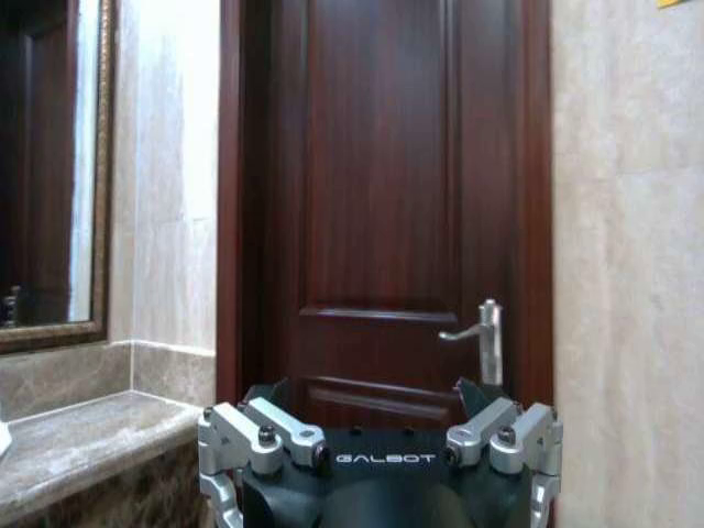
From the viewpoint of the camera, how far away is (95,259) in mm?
1043

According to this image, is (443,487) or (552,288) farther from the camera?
(552,288)

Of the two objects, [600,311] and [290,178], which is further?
[290,178]

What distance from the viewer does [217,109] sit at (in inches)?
41.93

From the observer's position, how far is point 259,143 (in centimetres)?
105.2

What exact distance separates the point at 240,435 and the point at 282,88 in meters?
1.06

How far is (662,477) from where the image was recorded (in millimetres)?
585

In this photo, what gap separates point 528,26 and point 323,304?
26.43 inches

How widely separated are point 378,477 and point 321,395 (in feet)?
2.94

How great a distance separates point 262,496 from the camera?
11.0 cm

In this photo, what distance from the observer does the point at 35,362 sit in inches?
36.58

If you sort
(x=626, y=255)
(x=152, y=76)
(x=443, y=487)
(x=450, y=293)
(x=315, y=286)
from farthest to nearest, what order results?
(x=152, y=76), (x=315, y=286), (x=450, y=293), (x=626, y=255), (x=443, y=487)

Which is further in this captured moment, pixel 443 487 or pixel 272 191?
pixel 272 191

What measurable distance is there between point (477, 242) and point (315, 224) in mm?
444

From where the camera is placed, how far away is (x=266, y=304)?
1.07m

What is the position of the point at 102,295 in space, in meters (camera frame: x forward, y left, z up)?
(1.069, 0.764, -0.063)

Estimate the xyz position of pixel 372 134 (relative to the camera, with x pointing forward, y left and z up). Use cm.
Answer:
(94.3, -4.5, 26.4)

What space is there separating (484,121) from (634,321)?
0.42 m

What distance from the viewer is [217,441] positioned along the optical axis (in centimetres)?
14.0

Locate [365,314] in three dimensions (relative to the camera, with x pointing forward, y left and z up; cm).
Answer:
(93.2, -2.7, -9.0)

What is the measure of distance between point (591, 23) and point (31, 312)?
2.15 metres

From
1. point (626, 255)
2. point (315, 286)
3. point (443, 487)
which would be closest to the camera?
point (443, 487)

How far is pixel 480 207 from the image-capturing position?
812mm
